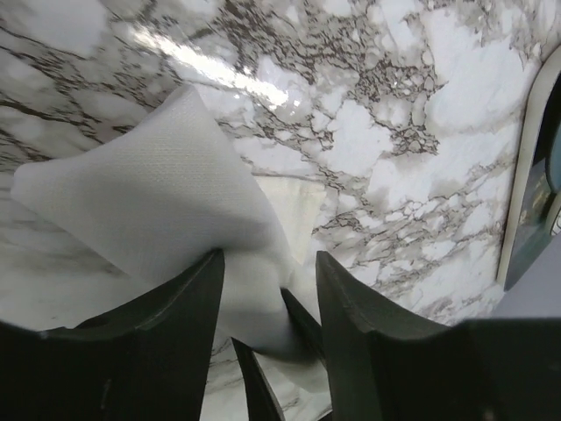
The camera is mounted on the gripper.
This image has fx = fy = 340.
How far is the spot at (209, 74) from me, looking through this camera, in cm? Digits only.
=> 13.9
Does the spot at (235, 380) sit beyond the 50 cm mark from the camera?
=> No
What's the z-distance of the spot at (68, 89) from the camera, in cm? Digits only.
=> 11.3
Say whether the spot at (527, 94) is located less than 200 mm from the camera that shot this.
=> No
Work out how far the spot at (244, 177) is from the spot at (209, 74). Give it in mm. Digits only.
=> 44
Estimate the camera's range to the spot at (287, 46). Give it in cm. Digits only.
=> 15.4
